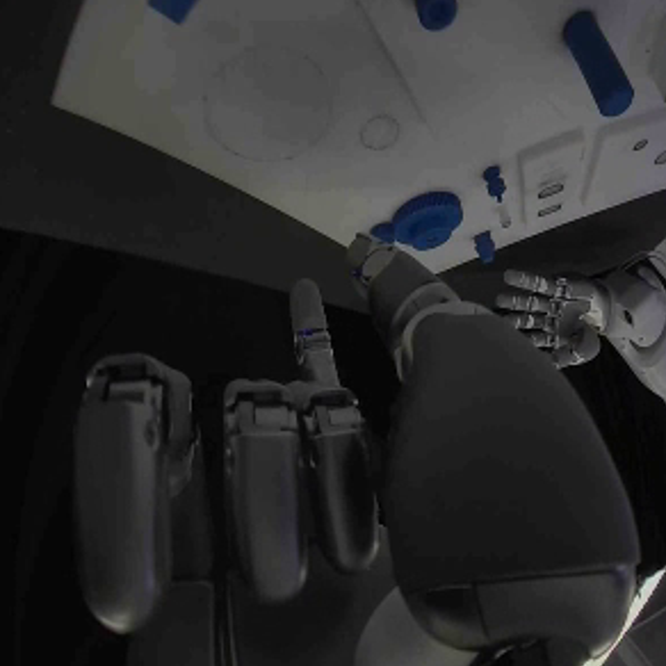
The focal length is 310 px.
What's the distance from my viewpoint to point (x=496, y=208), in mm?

250 mm

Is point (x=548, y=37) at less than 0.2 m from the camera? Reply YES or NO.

YES

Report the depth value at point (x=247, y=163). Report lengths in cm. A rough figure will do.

17 cm

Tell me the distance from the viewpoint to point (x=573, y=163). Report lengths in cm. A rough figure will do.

18 cm

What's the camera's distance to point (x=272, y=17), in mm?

94 mm

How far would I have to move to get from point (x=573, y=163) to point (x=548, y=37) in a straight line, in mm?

124 mm

